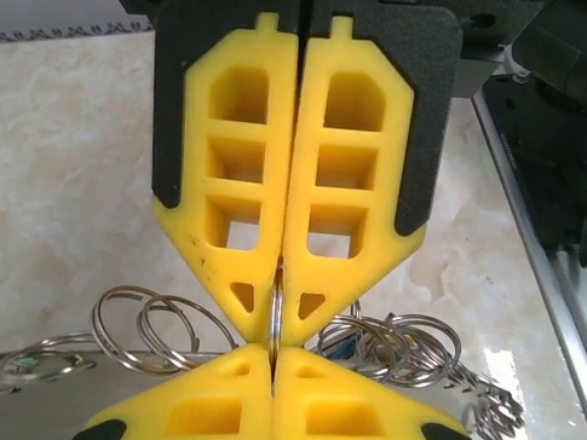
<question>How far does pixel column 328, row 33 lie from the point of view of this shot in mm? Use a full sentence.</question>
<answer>In camera coordinates, pixel column 328, row 33 has a depth of 82 millimeters.</answer>
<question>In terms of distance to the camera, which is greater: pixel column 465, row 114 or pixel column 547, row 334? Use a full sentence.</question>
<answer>Measured from the camera, the farther of pixel column 465, row 114 and pixel column 547, row 334 is pixel column 465, row 114.</answer>
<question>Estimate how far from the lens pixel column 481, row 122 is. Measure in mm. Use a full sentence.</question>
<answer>Pixel column 481, row 122 appears at a camera distance of 444 millimeters.</answer>
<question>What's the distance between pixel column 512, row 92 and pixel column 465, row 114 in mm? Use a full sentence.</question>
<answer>From pixel column 512, row 92 to pixel column 465, row 114 it is 53 millimeters.</answer>
